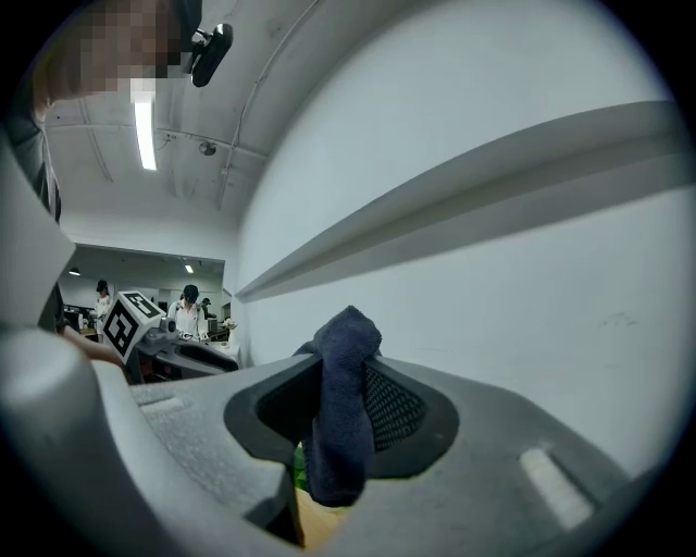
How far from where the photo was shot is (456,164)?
284mm

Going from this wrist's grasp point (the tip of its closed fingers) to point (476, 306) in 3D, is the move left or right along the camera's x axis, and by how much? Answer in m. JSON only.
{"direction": "right", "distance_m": 0.338}

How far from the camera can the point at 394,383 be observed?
0.227 feet

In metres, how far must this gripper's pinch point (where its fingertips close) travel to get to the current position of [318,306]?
0.763

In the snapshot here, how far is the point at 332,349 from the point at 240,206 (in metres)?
3.356

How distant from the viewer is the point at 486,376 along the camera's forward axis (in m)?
0.303

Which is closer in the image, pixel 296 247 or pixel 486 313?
pixel 486 313

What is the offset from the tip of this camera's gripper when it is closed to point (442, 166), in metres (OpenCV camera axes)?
(0.219, -0.294, 0.190)

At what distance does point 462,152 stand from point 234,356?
7.194 ft

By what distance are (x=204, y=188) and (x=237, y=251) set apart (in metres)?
1.256

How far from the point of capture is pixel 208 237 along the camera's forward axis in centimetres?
237.0

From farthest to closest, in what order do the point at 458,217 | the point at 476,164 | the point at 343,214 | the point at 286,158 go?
1. the point at 286,158
2. the point at 343,214
3. the point at 458,217
4. the point at 476,164

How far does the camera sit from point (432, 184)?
354mm

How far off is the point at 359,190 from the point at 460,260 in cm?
35.2

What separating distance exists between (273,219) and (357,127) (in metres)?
0.813

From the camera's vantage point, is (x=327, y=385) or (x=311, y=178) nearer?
(x=327, y=385)

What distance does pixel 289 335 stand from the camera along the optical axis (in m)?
1.091

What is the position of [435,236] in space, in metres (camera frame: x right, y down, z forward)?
(0.261, -0.113, 0.442)

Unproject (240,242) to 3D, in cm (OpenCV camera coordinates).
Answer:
(-164.7, -51.4, 227.2)

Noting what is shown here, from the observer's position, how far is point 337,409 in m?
0.088

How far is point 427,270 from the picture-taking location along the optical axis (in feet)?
1.493

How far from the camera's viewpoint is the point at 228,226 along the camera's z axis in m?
2.638

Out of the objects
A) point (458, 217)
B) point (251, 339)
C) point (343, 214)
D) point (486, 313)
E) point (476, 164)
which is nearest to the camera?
point (476, 164)

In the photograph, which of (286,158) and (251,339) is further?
(251,339)

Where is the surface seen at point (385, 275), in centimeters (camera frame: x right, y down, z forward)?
(13.5, 0.2, 56.3)

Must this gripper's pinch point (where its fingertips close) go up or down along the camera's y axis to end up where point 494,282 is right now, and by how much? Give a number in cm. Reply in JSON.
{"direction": "up", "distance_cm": 3.5}

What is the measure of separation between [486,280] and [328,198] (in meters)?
0.570
